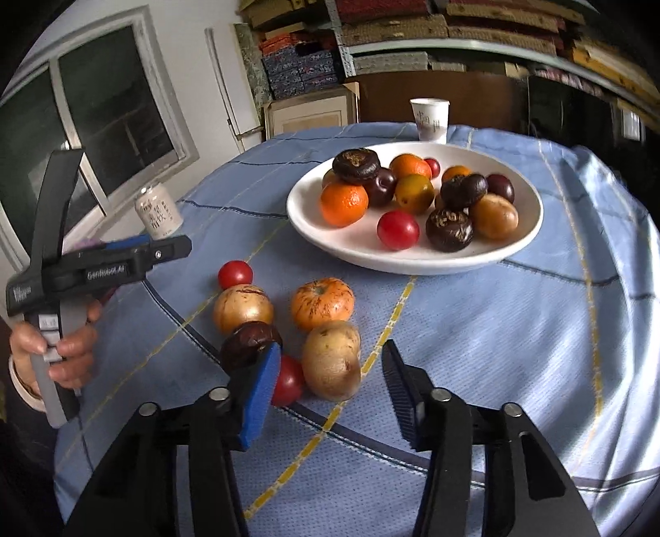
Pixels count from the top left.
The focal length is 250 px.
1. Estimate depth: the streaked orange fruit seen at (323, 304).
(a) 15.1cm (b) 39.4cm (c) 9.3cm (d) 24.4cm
(a) 15.1cm
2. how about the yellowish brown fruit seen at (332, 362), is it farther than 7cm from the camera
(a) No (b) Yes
(b) Yes
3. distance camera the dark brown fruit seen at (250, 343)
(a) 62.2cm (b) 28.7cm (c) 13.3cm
(c) 13.3cm
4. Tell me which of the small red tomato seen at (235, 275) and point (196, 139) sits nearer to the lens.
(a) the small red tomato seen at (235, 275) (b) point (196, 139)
(a) the small red tomato seen at (235, 275)
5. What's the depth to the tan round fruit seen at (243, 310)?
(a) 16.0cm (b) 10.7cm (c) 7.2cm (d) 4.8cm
(a) 16.0cm
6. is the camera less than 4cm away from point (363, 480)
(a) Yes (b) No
(b) No
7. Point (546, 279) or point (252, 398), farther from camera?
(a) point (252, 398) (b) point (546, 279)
(b) point (546, 279)
